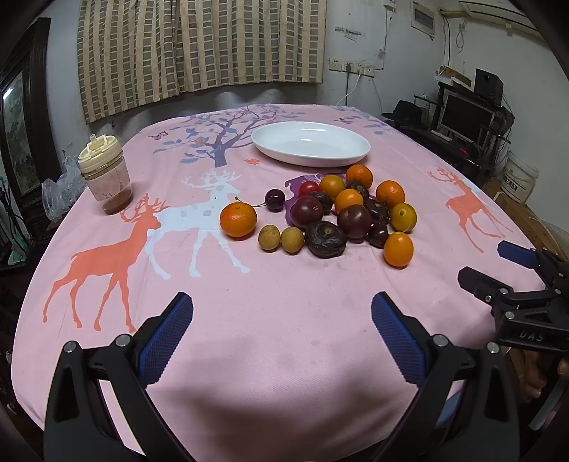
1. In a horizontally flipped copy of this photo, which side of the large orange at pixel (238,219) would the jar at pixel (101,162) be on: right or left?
Right.
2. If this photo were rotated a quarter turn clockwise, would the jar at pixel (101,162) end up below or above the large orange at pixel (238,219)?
Above.
